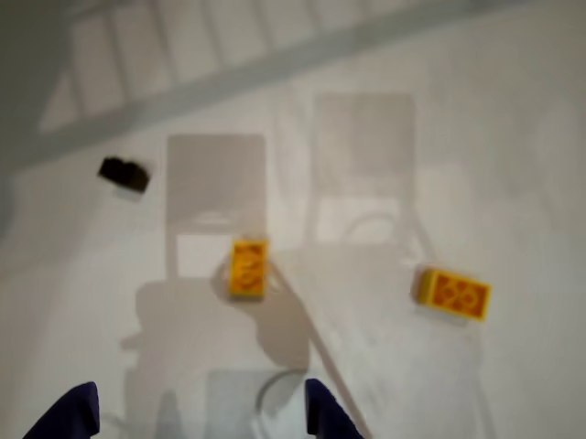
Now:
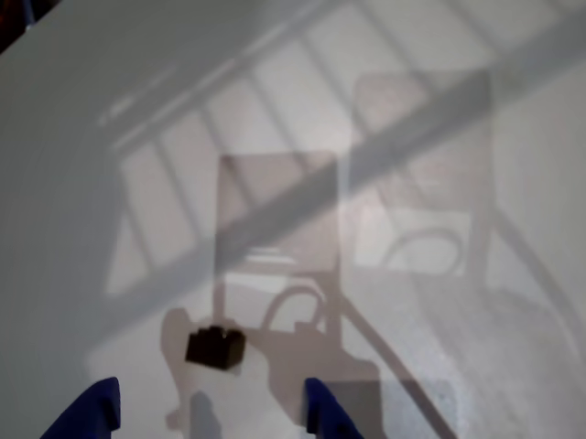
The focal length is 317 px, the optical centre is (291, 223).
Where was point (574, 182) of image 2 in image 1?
[389, 119]
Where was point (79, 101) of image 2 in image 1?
out of view
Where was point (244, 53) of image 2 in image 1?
out of view
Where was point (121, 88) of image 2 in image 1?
out of view
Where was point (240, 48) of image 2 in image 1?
out of view
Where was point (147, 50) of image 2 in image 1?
out of view
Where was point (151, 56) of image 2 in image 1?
out of view
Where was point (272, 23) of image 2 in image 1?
out of view
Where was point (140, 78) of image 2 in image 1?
out of view
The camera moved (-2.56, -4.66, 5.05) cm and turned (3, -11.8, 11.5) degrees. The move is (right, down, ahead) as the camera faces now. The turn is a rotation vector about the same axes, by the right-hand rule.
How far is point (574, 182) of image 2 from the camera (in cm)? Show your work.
Match in image 1: (389, 119)
Lens distortion: small
With the camera's turn undone = (389, 119) rotated by (-3, 11.8, -11.5) degrees = (440, 104)
Parallax in x = 440 − 574 = -134 px
Pixels from centre = 440 − 291 = 149 px
Depth = (focal length × move right − pixels from centre × move ahead) ÷ parallax = (317 × (-2.56) − 149 × 5.05) ÷ (-134) = (-811.52 − 752.45) ÷ (-134) = -1563.97 ÷ (-134) = 11.7 cm
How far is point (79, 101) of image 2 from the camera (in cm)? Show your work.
Match in image 1: out of view, so can't triangulate
Estimated depth ≈ 19.4 cm
